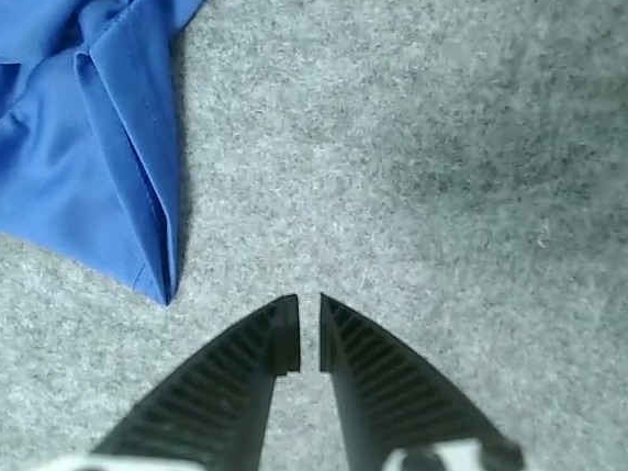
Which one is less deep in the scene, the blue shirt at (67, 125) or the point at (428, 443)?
The point at (428, 443), I think.
